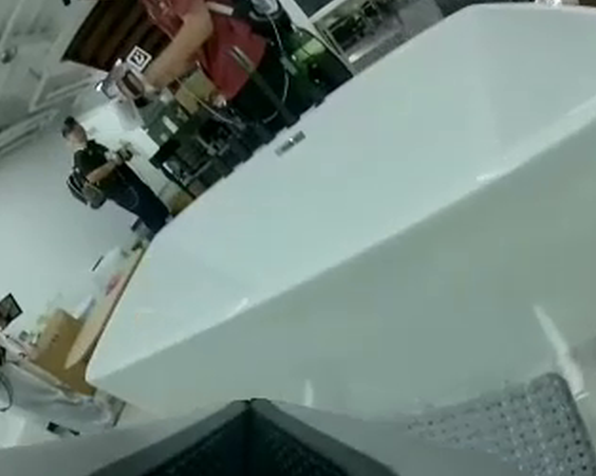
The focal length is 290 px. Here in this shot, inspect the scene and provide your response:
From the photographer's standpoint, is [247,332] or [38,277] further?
[38,277]

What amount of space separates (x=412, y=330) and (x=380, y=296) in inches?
4.15

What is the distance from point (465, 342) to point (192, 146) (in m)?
3.048

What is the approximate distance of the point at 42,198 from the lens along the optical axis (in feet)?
8.604

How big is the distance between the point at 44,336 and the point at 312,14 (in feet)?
12.383

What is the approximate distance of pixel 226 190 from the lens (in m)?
0.942

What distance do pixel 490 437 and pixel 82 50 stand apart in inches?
176.71

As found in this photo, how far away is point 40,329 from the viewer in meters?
1.754

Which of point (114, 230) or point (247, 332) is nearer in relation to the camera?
point (247, 332)

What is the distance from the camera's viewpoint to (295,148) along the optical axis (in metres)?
0.835

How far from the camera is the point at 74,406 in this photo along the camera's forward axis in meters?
1.162

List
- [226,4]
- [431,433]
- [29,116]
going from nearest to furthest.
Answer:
1. [431,433]
2. [226,4]
3. [29,116]

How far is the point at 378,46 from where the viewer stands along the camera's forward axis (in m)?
2.433

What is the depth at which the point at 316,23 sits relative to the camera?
7.717 ft

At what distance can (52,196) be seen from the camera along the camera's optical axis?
2747 mm

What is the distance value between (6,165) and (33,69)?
1158 mm

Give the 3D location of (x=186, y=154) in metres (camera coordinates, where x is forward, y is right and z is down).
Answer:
(2.932, -1.188, -0.928)

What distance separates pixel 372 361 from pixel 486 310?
208 millimetres

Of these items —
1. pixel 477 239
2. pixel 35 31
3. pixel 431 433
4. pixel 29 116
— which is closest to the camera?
pixel 477 239

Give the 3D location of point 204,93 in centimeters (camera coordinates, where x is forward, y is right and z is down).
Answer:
(265.3, -91.2, -147.2)

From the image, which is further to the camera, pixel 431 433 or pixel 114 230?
pixel 114 230

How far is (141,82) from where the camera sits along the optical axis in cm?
81.7

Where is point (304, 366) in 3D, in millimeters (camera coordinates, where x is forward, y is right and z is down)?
(493, 16, 234)
